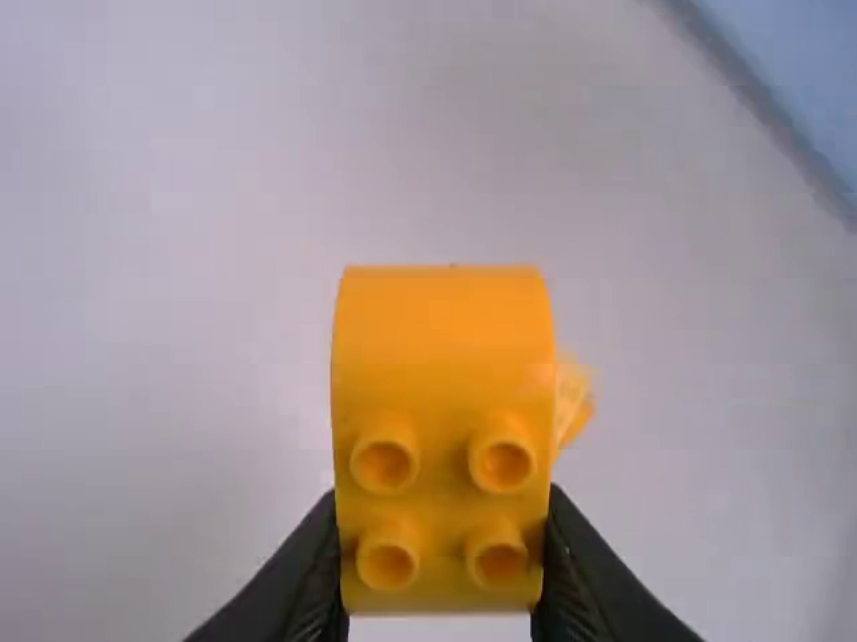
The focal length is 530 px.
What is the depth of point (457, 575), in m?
0.081
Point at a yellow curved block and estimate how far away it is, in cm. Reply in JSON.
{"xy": [457, 404], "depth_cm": 7.5}
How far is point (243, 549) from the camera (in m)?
0.208
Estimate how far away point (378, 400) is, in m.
0.074
